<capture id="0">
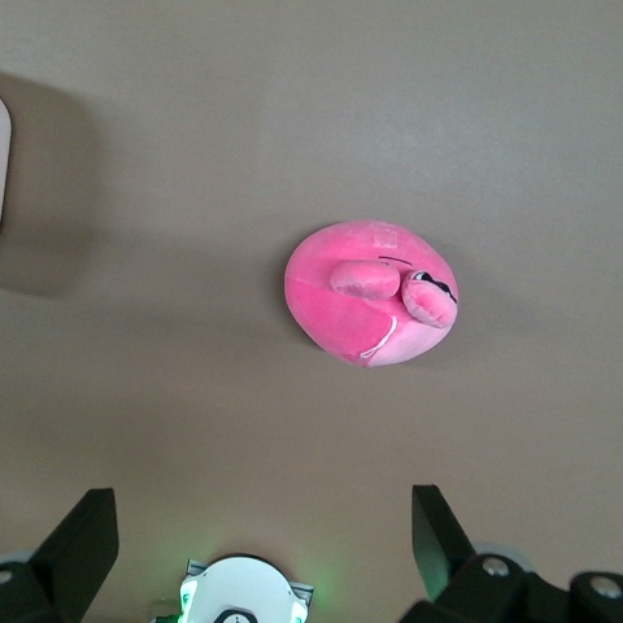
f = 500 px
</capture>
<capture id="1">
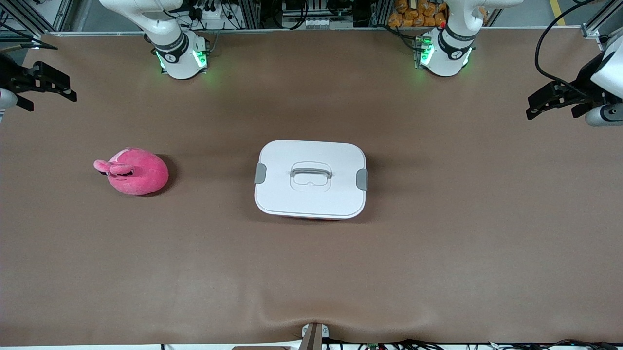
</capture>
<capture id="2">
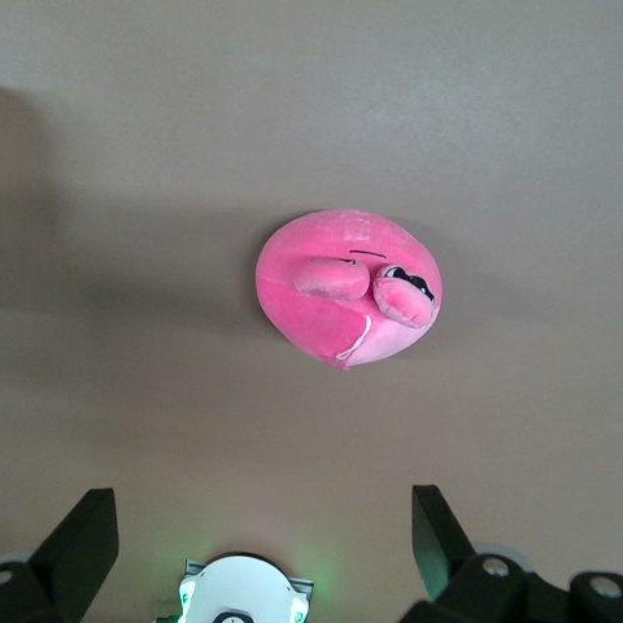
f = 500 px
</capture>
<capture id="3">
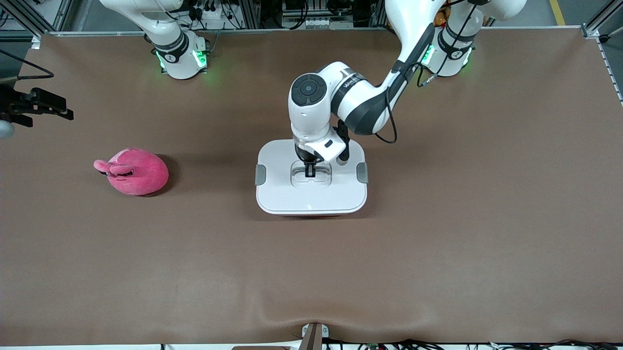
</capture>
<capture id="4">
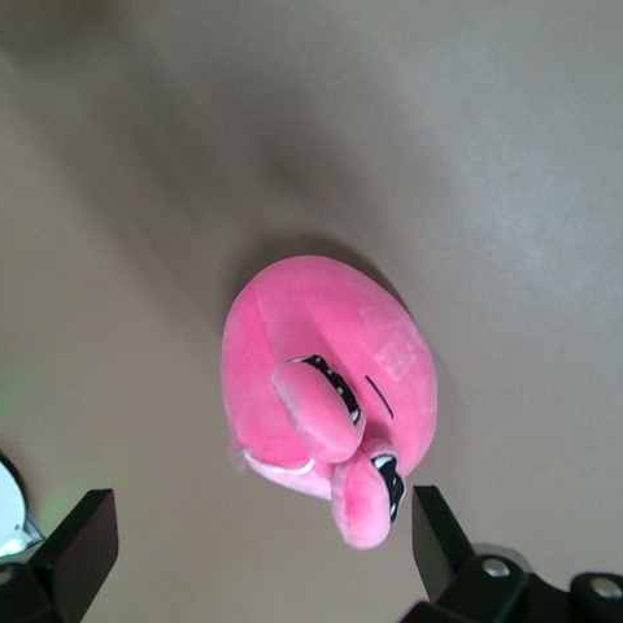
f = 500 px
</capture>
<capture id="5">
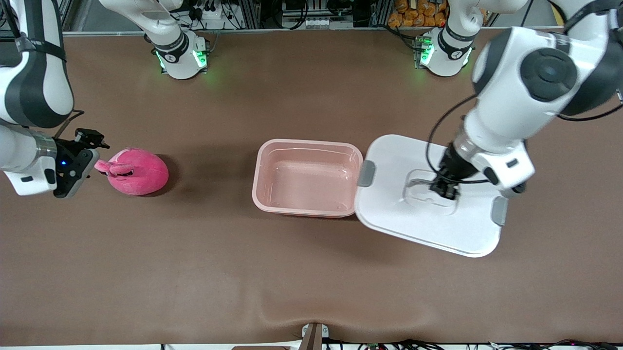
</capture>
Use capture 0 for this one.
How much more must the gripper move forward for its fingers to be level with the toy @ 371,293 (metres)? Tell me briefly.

Roughly 0.275 m.

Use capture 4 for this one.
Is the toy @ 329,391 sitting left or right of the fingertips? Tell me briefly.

Hmm, right.

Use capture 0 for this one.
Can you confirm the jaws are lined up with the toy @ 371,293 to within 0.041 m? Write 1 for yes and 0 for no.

0

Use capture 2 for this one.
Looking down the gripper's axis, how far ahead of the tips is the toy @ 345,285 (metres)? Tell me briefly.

0.233 m in the pointing direction.

